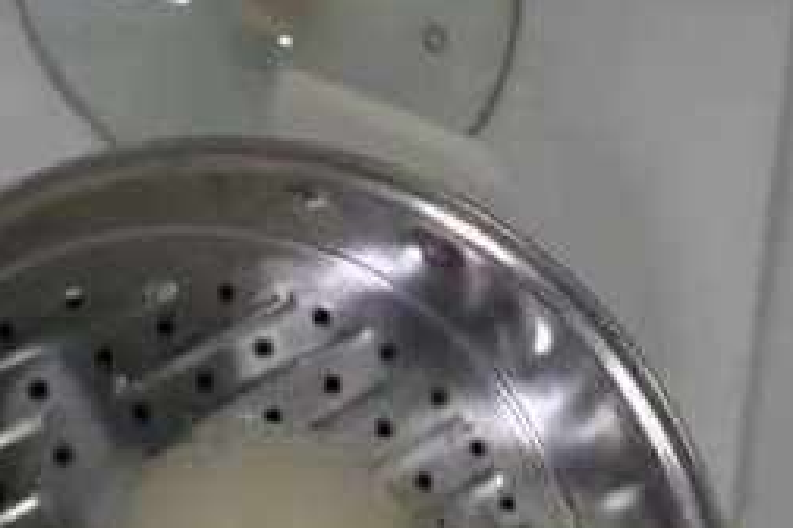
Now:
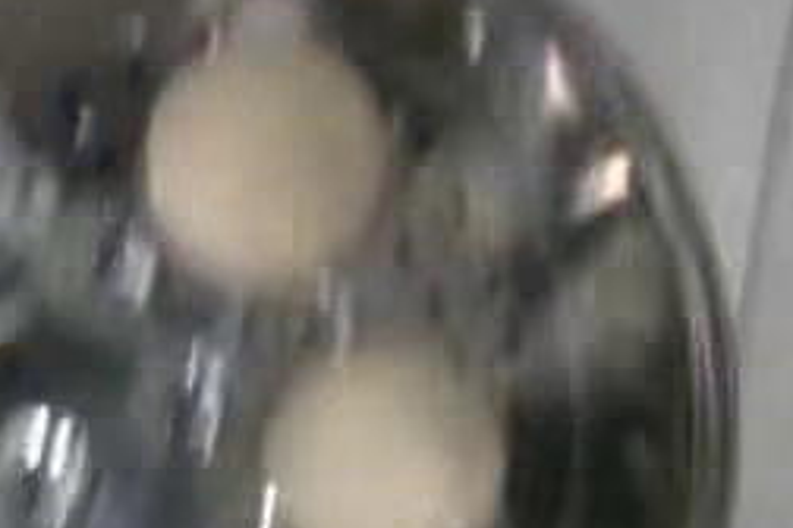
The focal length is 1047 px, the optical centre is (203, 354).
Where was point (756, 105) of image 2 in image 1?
[739, 270]
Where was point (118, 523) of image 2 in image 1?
out of view
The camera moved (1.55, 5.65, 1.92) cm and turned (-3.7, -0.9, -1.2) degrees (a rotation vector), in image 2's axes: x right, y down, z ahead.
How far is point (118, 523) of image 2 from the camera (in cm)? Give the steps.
Same point in image 1: out of view, so can't triangulate
Estimated depth: about 32.0 cm
